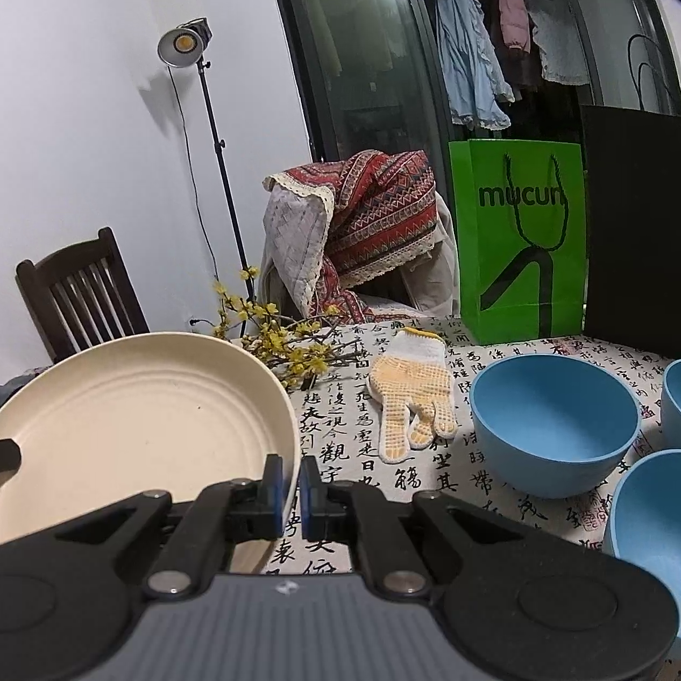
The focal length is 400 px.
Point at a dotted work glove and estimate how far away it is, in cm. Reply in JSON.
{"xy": [411, 402], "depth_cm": 39.2}
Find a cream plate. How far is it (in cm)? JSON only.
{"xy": [126, 422], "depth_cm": 20.4}
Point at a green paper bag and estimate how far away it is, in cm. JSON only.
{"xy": [519, 240], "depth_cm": 42.5}
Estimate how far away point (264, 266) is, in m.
1.201
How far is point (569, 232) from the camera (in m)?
0.403
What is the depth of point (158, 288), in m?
1.471
